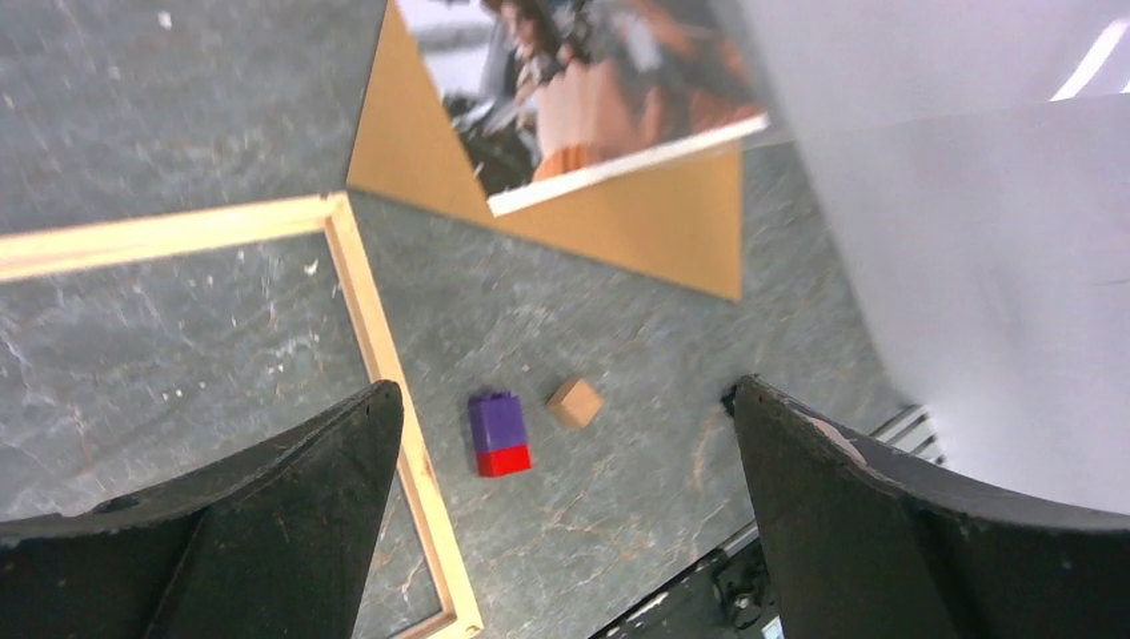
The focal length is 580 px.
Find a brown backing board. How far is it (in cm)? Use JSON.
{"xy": [653, 220], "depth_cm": 58.6}
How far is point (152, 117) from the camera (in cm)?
39.0
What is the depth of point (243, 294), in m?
0.397
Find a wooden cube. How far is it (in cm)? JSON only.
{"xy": [574, 402], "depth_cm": 47.2}
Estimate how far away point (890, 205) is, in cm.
70.1
